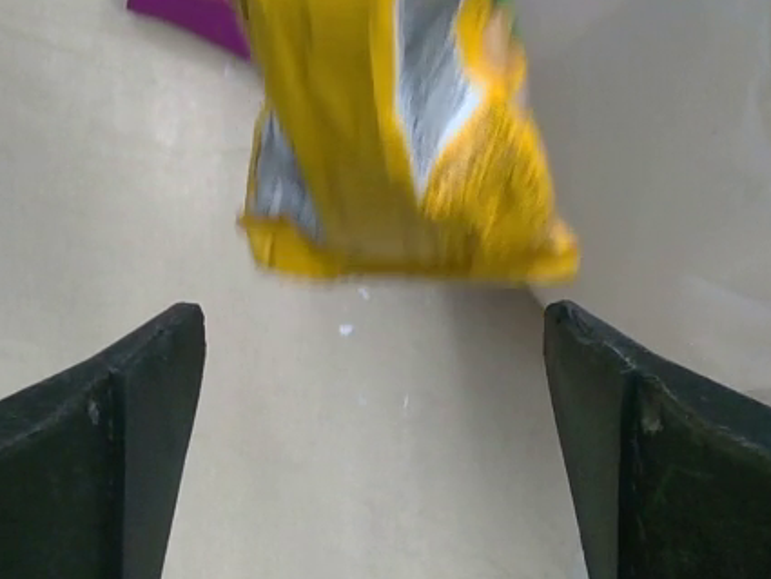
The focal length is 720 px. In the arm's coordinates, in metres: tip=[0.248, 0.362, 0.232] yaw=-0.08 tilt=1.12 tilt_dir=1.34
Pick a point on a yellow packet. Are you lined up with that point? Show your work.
Yellow packet: pixel (383, 68)
Going straight down, the gripper lands at: (373, 315)
Gap right in the image ~ -0.020 m
Gap up in the image ~ 0.021 m
Image right, in the arm's axes = (cos(yaw), sin(yaw)) = (cos(-0.08), sin(-0.08)) = (0.997, -0.080)
Image up, in the arm's axes = (-sin(yaw), cos(yaw)) = (0.080, 0.997)
Move = gap right * image right + gap up * image up = -0.020 * (0.997, -0.080) + 0.021 * (0.080, 0.997) = (-0.018, 0.023) m
New position = tip + move = (0.248, 0.362) + (-0.018, 0.023) = (0.230, 0.385) m
Distance to move = sqrt((-0.018)**2 + 0.023**2) = 0.029 m
Lined up (within 0.02 m)? 0.029 >= 0.02, so no
